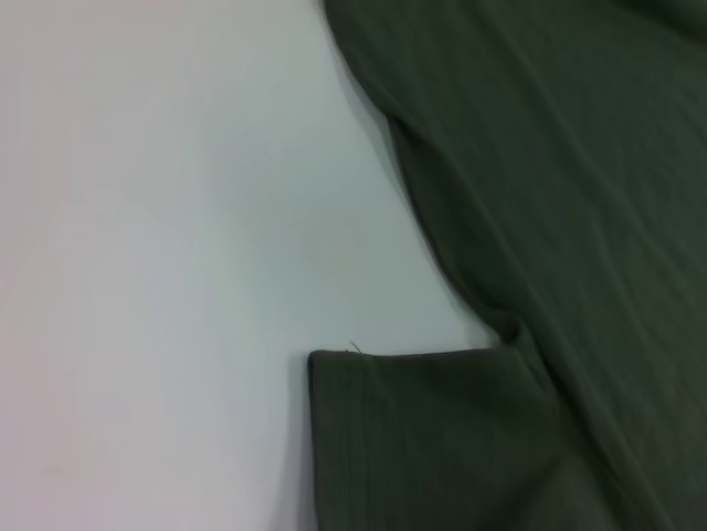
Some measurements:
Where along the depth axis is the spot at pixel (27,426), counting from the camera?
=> The spot at pixel (27,426) appears at a camera distance of 19.0 cm.
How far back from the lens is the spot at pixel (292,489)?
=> The camera sees the spot at pixel (292,489) at a depth of 20.8 cm.
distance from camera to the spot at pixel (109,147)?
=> The spot at pixel (109,147) has a depth from the camera of 25.4 cm.
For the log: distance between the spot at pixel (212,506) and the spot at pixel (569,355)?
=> The distance separating the spot at pixel (212,506) and the spot at pixel (569,355) is roughly 15.1 cm.
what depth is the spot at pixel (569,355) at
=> The distance from the camera to the spot at pixel (569,355) is 27.0 cm.
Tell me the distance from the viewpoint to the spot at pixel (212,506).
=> In camera coordinates, the spot at pixel (212,506) has a depth of 19.6 cm.
